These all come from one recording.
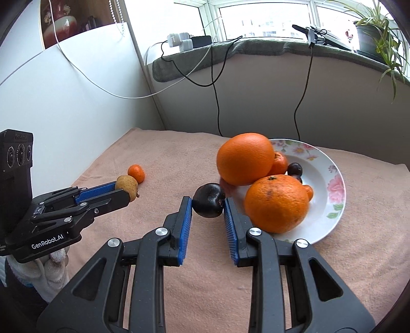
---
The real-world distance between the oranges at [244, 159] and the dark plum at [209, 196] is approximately 0.078 m.
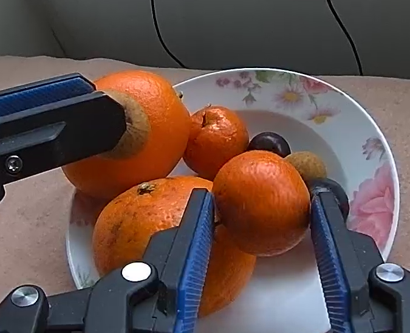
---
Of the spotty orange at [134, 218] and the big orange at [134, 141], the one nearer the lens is the spotty orange.
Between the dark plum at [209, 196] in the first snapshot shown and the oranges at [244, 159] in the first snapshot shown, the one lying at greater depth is the oranges.
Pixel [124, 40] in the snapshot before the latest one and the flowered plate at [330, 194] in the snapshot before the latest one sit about 0.662 m from each other.
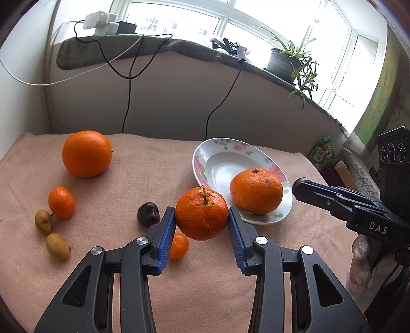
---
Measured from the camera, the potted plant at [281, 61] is 0.419 m away.
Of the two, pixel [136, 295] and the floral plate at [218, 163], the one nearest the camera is pixel [136, 295].
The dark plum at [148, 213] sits 0.156 m from the camera.
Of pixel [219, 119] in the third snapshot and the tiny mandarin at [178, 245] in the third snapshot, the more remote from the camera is pixel [219, 119] in the third snapshot.
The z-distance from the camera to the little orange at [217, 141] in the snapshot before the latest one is 0.204 m.
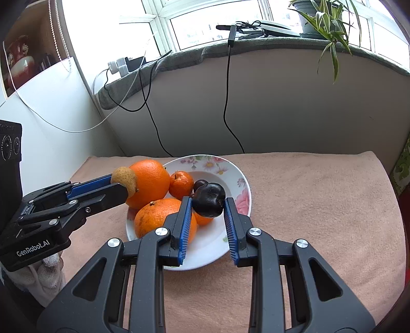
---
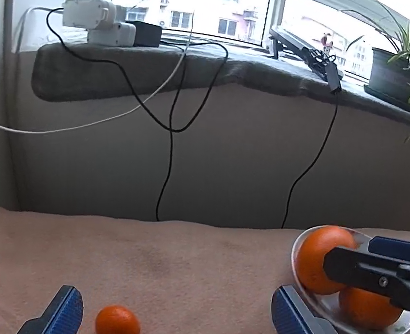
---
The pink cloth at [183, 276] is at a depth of 0.290 m.
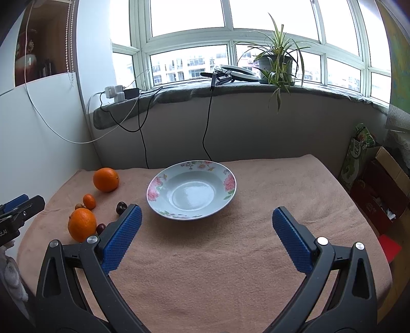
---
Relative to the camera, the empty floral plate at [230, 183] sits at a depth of 0.304 m.
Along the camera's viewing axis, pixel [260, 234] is 0.222 m out.
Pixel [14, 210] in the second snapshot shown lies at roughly 0.267 m from the camera.
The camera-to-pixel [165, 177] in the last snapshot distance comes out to 0.351 m.
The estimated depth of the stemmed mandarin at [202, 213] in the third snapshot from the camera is 0.101 m.
